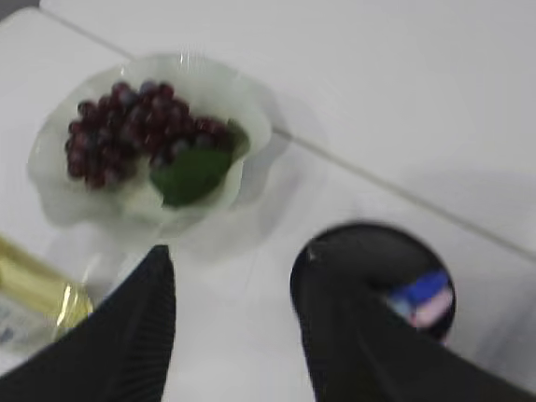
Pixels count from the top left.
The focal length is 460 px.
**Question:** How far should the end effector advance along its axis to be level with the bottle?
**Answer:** About 4.8 inches, forward only.

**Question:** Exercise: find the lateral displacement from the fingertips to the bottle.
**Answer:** About 5.3 inches to the left, I think.

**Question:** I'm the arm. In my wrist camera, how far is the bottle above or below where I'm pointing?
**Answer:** 4.6 inches down relative to the gripper axis.

